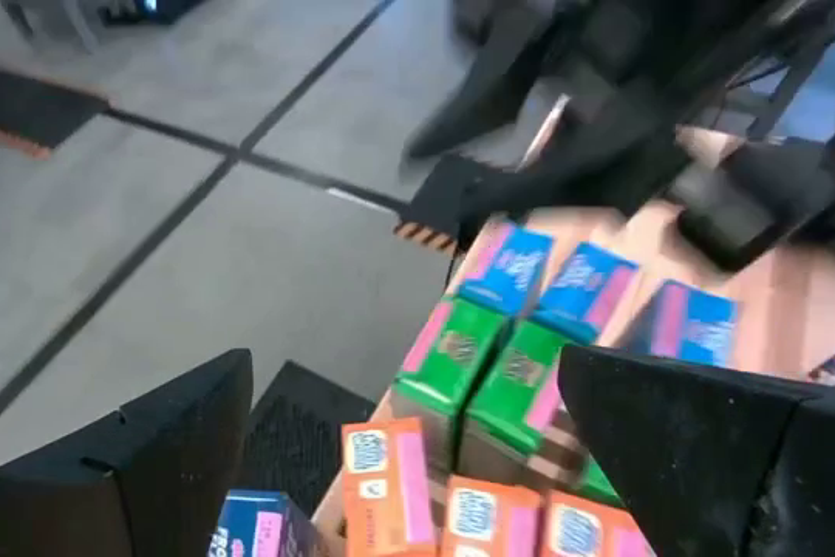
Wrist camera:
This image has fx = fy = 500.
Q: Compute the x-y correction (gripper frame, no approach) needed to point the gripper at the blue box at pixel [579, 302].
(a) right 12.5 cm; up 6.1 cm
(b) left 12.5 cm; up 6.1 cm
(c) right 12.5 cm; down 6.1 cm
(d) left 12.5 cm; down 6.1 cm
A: c
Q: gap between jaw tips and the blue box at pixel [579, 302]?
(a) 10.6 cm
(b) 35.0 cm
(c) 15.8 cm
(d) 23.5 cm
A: d
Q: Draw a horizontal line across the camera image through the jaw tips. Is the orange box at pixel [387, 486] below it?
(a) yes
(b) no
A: a
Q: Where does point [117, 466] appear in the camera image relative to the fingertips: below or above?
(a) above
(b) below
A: b
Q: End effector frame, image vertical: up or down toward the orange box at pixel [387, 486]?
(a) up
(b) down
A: b
